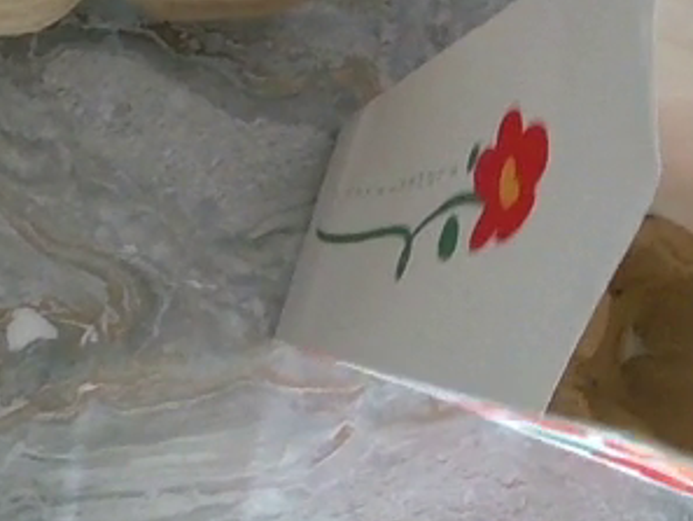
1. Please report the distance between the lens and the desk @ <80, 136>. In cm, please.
41.5 cm
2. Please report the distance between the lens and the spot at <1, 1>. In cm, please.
33.3 cm
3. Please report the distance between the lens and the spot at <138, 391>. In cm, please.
41.2 cm
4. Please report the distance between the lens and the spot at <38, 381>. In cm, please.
40.0 cm
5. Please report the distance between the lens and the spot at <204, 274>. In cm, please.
42.6 cm
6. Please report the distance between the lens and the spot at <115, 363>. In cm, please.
41.0 cm
